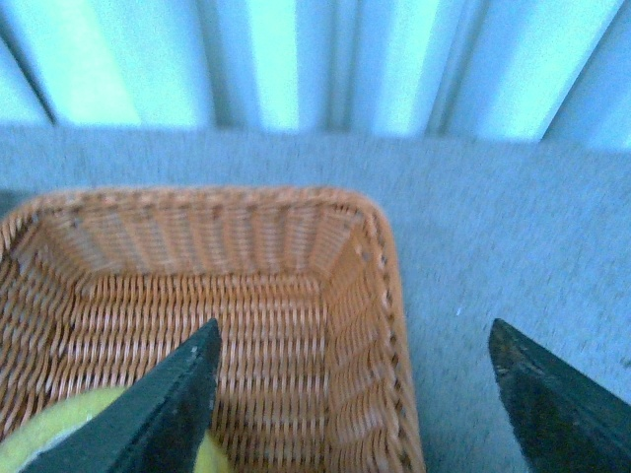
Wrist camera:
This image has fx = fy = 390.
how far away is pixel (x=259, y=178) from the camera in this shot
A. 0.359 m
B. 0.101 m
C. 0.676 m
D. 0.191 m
A
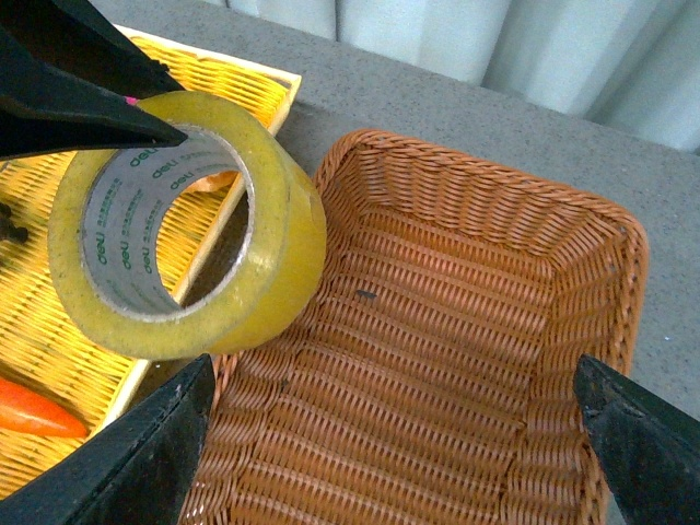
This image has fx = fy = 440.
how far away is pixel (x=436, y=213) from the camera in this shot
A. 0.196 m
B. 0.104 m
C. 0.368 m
C
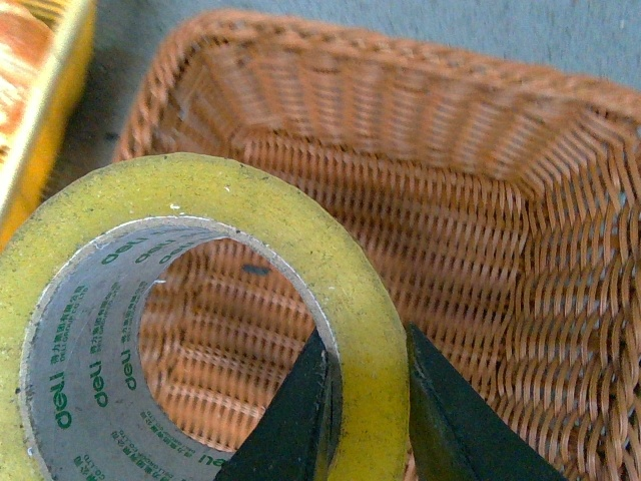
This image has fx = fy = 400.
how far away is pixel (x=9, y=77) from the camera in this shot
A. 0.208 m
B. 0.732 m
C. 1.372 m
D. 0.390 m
A
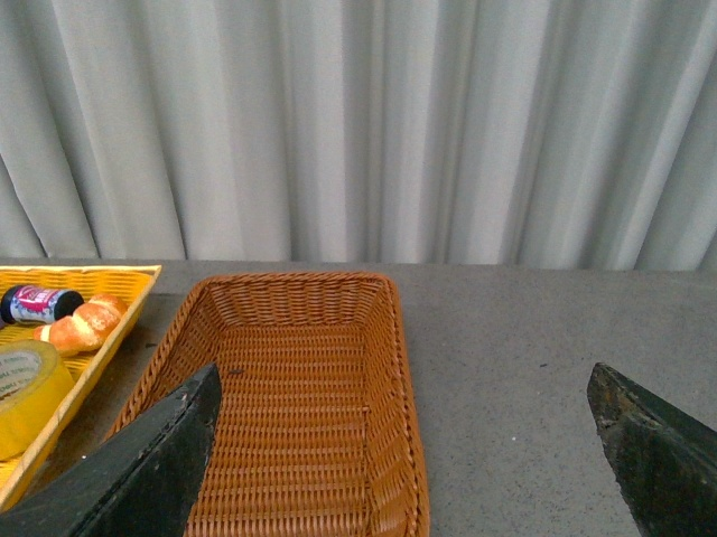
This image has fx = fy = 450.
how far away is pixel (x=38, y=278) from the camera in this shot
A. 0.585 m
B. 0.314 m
A
